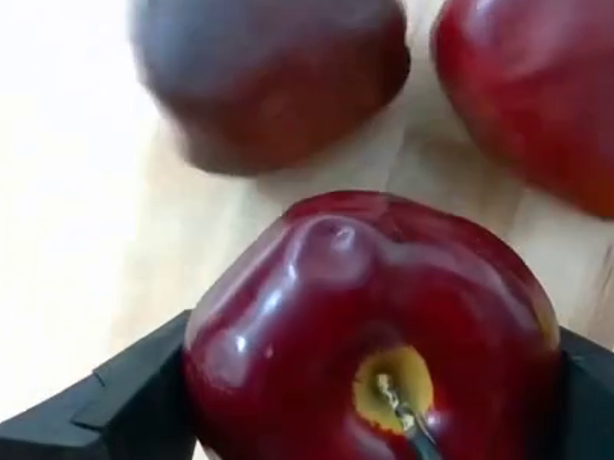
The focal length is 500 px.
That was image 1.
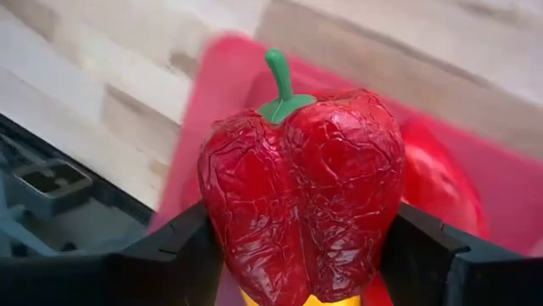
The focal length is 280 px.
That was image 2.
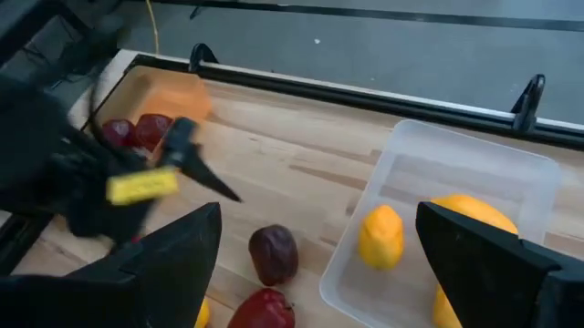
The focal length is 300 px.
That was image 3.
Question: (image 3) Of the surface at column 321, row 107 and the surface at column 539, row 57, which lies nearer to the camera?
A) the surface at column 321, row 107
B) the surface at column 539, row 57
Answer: A

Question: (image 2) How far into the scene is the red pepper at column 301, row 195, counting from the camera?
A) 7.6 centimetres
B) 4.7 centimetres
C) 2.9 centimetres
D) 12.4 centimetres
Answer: A

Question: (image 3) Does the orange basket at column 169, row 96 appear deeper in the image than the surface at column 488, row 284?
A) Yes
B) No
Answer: A

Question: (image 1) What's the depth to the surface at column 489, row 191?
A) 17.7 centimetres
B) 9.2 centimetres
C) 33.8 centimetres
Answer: A

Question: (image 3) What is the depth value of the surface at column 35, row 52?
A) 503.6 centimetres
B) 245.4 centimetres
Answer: B

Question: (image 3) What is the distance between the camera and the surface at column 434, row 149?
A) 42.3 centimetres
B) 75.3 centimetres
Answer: A

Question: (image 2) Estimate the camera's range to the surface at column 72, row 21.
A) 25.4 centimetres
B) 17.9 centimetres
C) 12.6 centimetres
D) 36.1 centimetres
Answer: A

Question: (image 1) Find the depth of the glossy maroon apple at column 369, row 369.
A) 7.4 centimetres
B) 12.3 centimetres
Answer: A

